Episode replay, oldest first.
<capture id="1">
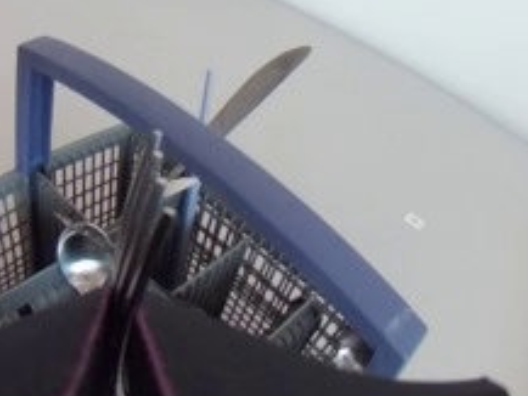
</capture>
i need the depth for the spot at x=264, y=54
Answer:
Looks like 26.4 inches.
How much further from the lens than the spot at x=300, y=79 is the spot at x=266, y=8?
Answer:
4.7 inches more distance.
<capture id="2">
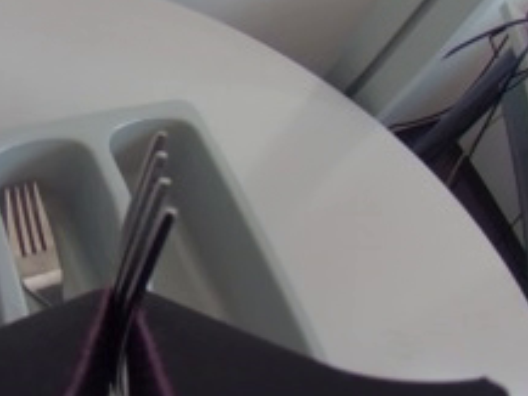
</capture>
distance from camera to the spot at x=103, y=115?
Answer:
It's about 10.9 inches away.
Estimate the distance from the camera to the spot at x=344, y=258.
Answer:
Looks like 15.5 inches.
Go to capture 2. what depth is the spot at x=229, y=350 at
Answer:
It's roughly 2.6 inches from the lens.
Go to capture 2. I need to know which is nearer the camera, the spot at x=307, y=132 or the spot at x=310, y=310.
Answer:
The spot at x=310, y=310 is closer to the camera.
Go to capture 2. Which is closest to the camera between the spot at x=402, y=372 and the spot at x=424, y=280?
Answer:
I'd say the spot at x=402, y=372.
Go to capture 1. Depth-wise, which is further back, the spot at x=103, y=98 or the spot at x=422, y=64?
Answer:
The spot at x=422, y=64 lies farther out.
